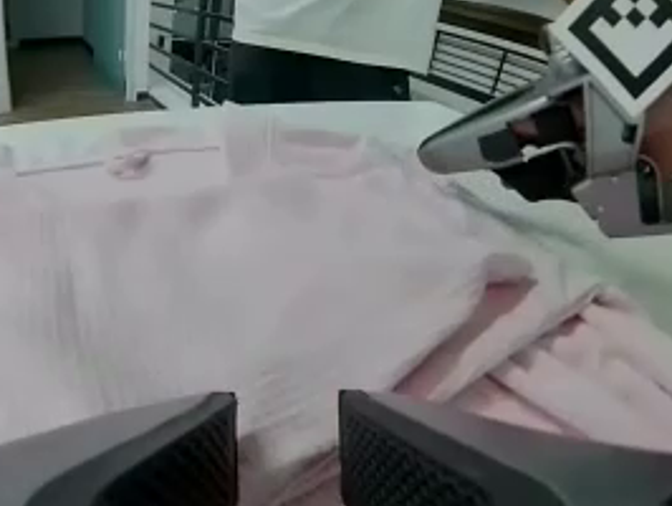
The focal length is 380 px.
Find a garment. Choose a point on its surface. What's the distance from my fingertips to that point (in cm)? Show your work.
Where the fingertips would meet: at (313, 392), depth ≈ 11.0 cm
Garment: at (266, 77), depth ≈ 73.6 cm
Forward = object depth − fingertip depth = 73.6 − 11.0 = 62.6 cm
Right of the fingertips ≈ -5.0 cm
Down from the fingertips ≈ -33.6 cm
Straight-line distance = √(forward² + right² + down²) = √(62.6² + (-5.0)² + (-33.6)²) = 71.2 cm
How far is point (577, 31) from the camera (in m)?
0.157
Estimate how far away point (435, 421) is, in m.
0.088
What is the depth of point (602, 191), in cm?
19.7
